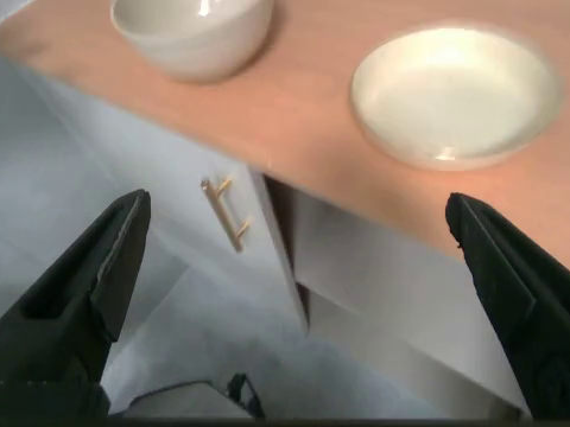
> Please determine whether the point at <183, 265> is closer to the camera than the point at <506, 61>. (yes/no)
No
